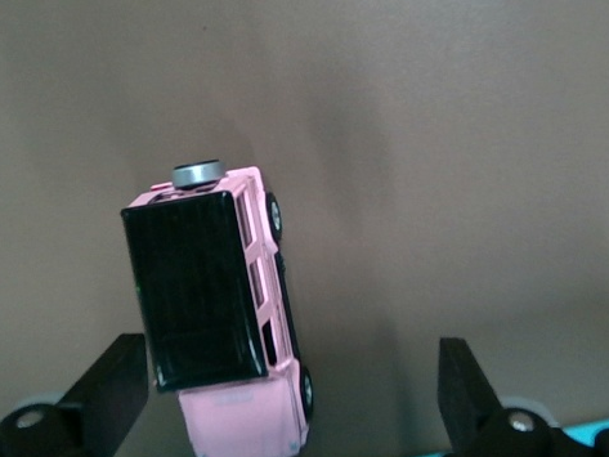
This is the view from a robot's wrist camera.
the black roof located at (186, 241) len (centimeters)	6.0
the black roof located at (186, 241) measured width (centimeters)	3.5
depth reading for the black roof located at (186, 241) (centimeters)	15.6
